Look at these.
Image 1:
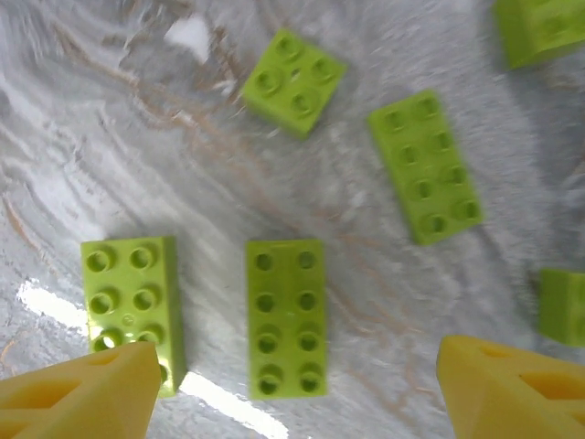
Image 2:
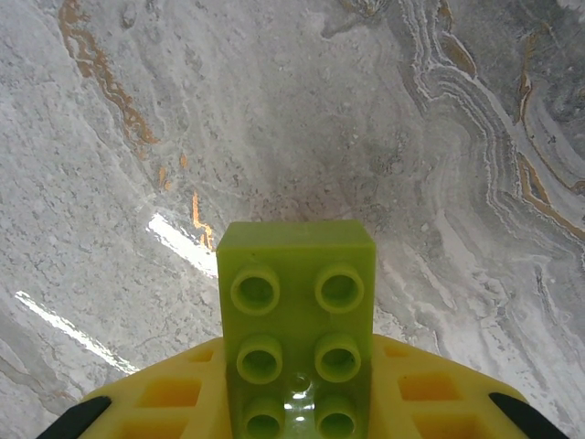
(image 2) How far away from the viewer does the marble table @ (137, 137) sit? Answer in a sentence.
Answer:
Relative to the camera, the marble table @ (137, 137) sits at a depth of 12.2 centimetres.
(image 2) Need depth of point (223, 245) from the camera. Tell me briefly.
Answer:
The camera's distance to point (223, 245) comes out to 7.4 centimetres.
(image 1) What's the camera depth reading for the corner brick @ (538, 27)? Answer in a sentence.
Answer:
The corner brick @ (538, 27) lies at roughly 14.9 centimetres from the camera.
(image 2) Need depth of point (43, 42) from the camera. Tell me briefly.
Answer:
Point (43, 42) is at a depth of 11.5 centimetres.
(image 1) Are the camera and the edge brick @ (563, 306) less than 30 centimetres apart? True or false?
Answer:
True
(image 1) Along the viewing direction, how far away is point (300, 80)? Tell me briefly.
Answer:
Measured from the camera, point (300, 80) is 14.2 centimetres away.
